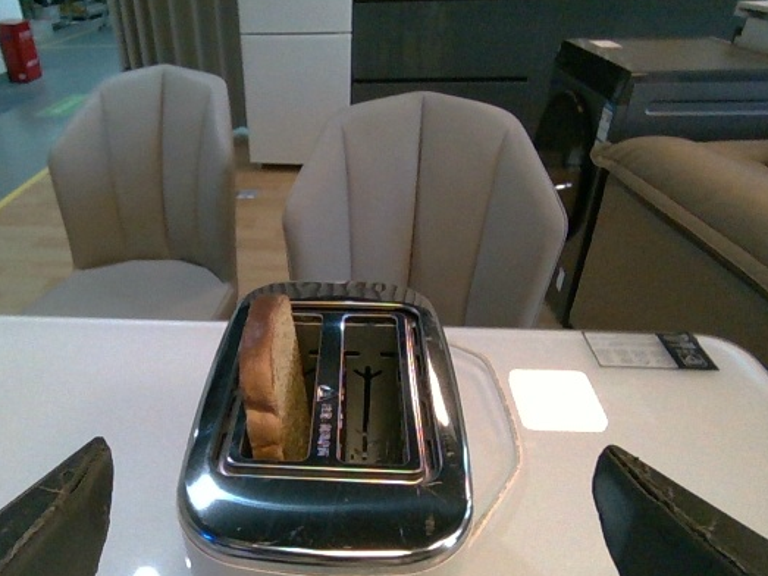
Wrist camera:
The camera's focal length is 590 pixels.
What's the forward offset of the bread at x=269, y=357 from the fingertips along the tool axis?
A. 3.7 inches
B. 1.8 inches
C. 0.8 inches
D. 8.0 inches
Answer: D
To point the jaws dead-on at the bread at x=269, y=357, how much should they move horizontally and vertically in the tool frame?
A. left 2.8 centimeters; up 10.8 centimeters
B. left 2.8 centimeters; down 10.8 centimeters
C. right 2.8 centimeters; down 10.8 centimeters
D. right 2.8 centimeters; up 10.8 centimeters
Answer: B
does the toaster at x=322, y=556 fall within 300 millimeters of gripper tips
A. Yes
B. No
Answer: A
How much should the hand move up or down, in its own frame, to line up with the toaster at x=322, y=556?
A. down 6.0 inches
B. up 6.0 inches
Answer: A
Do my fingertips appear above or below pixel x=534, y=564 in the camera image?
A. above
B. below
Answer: A
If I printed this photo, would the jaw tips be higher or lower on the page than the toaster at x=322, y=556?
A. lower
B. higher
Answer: B
